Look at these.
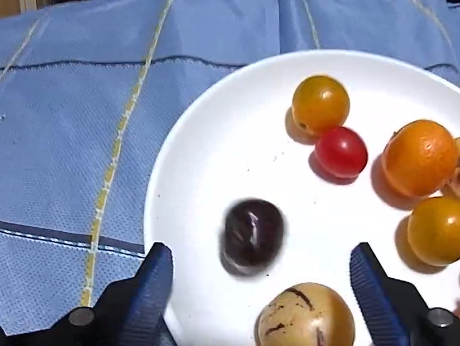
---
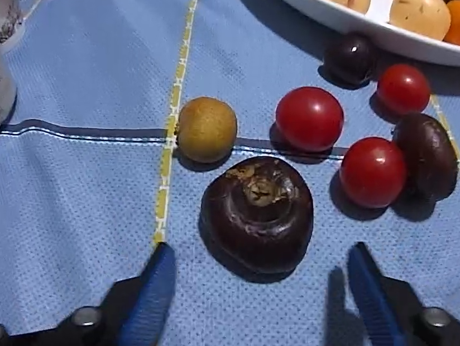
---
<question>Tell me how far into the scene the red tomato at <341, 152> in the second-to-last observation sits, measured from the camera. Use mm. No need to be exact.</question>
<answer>The camera is 189 millimeters from the red tomato at <341, 152> in the second-to-last observation.</answer>
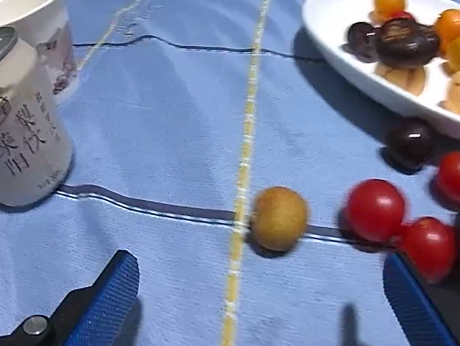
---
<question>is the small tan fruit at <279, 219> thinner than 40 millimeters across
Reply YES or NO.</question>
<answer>YES.</answer>
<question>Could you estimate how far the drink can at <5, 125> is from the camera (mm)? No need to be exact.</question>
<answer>It's about 131 millimeters away.</answer>
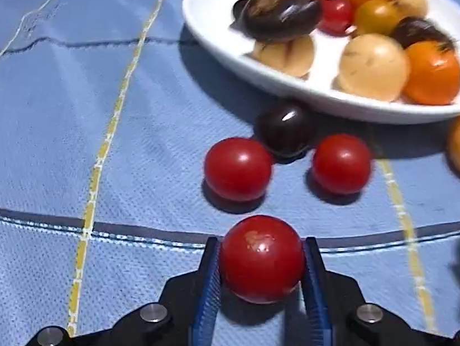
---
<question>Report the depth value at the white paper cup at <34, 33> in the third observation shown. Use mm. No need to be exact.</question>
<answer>It's 177 millimeters away.</answer>
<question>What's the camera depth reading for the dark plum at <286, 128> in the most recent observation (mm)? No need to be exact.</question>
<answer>I'd say 173 millimeters.</answer>
